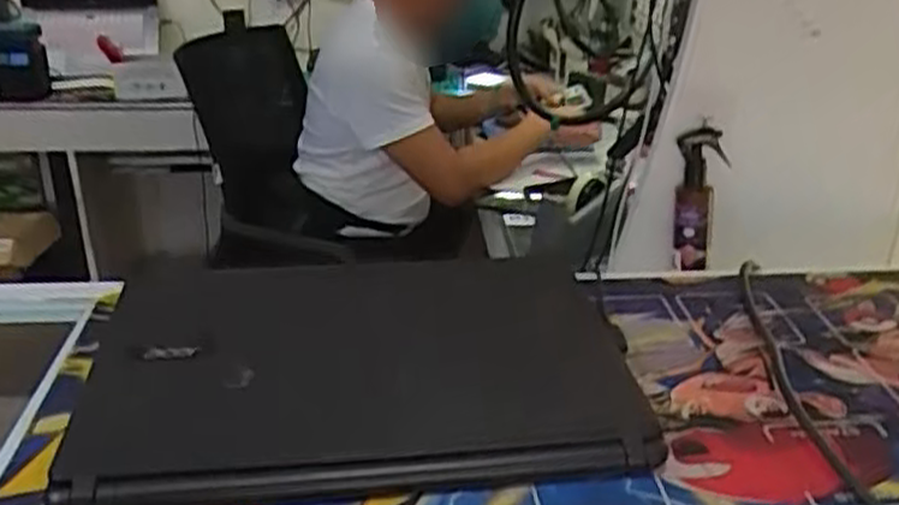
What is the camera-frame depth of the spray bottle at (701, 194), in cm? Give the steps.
Edges: (704, 119), (698, 270)
True size parallel to the image plane ≈ 15.5 cm
Size in the image = √((704 − 698)² + (270 − 119)²) = 151 px
Focal length ≈ 880 px
Depth = focal length × true size ÷ size in the image = 880 × 15.5 ÷ 151 = 90.3 cm
